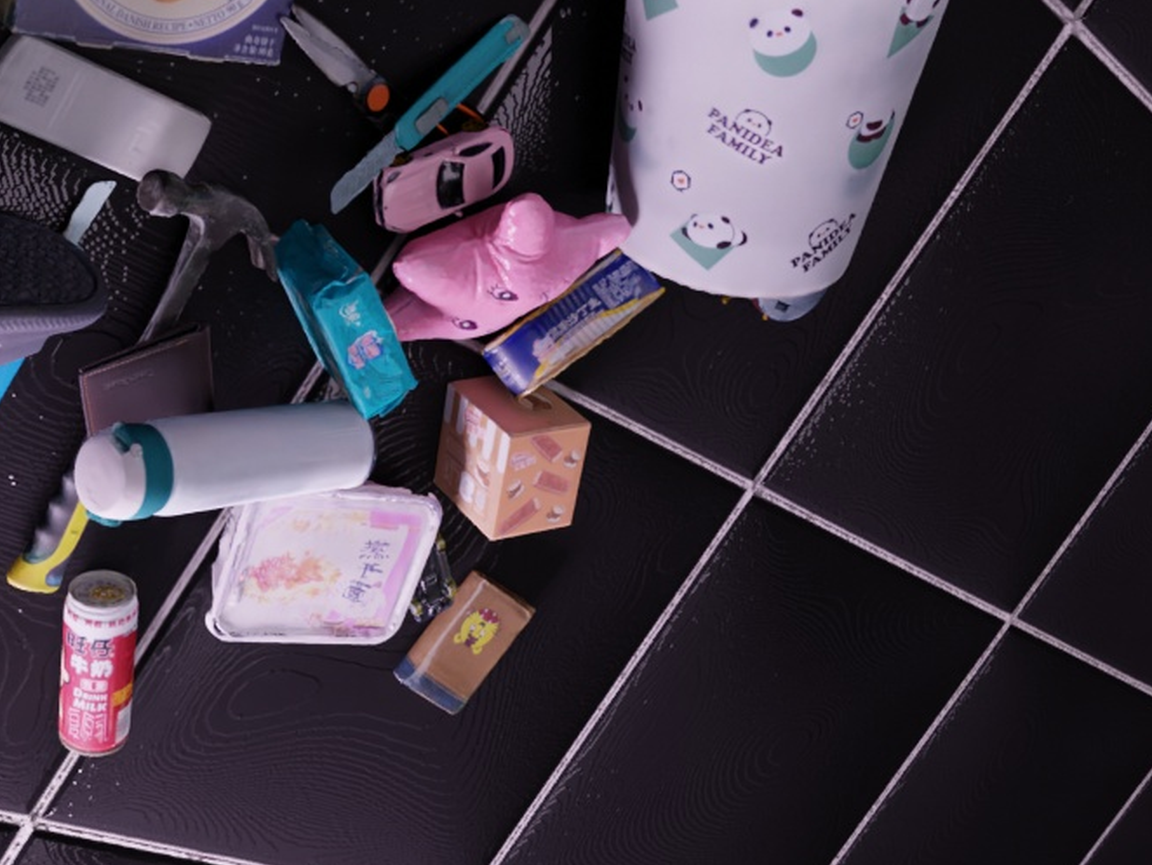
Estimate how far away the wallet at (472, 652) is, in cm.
137.4
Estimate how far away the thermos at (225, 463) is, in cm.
109.1
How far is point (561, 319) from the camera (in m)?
1.209
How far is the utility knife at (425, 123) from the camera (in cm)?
109.8
